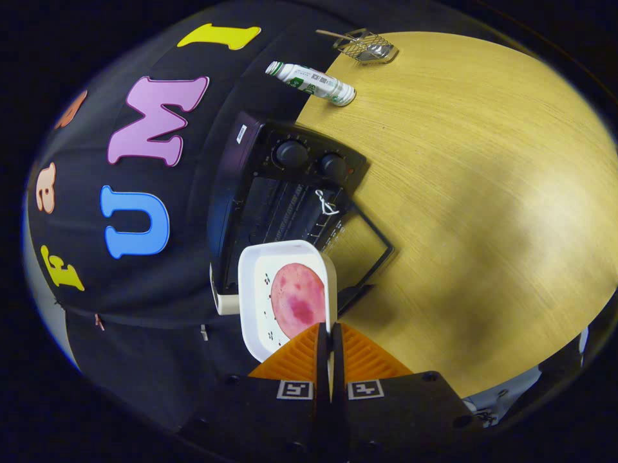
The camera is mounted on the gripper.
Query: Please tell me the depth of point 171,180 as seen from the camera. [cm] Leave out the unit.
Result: 60.1
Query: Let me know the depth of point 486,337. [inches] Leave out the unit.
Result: 6.1
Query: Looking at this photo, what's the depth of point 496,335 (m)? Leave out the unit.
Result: 0.142
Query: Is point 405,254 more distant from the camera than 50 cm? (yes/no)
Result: no
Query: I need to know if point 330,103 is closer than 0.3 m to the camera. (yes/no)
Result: no
